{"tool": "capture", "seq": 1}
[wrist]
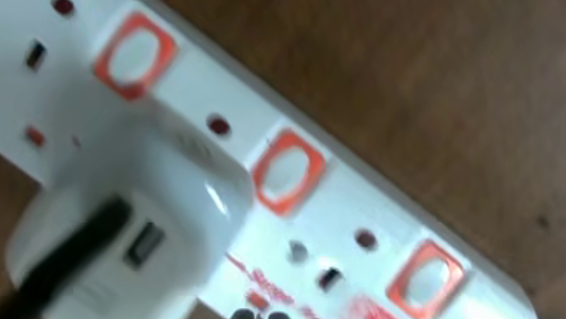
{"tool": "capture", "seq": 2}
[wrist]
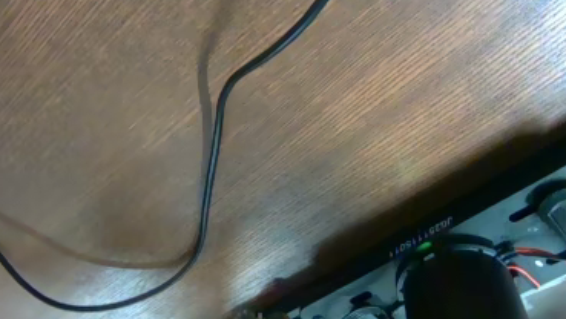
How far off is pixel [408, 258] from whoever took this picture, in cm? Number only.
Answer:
29.9
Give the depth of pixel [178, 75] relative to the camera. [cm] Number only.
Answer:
27.9
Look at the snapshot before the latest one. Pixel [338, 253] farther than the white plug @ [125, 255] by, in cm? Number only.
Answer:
3.2
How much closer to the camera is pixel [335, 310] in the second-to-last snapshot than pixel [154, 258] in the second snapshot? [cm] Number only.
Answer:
20.1
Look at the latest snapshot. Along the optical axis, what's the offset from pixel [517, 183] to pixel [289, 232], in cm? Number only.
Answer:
6.0
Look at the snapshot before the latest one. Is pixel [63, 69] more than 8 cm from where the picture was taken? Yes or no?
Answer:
Yes
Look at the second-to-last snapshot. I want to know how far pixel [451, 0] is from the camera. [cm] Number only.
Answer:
14.8
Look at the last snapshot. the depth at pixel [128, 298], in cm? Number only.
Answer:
38.6
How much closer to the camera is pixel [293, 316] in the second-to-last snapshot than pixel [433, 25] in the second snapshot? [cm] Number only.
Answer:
9.1
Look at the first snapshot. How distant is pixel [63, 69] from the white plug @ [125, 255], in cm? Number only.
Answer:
6.0
